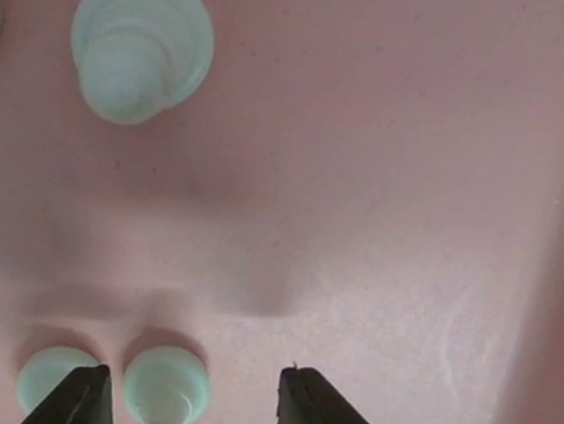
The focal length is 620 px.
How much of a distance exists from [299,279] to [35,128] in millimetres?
50

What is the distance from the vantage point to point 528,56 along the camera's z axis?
9.7 centimetres

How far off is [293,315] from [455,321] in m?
0.029

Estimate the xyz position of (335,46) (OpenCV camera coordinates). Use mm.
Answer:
(8, -24, 92)

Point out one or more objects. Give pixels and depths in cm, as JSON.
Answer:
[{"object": "standing white pawn", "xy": [163, 408], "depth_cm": 10.5}, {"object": "tray", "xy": [405, 116], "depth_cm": 9.8}]

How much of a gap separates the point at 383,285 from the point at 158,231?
0.040 metres

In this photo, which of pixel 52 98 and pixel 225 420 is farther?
pixel 225 420

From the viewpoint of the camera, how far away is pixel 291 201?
0.333 ft

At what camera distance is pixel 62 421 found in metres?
0.071

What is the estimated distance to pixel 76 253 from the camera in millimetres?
100

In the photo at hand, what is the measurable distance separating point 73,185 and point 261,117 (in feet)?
0.104

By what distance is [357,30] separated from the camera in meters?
0.091

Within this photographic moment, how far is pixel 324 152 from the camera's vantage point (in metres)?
0.099

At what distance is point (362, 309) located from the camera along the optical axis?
0.112 m

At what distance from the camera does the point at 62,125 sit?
91mm

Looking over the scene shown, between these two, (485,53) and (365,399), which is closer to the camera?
(485,53)

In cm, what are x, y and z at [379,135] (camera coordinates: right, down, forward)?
(1.5, -1.2, 9.9)
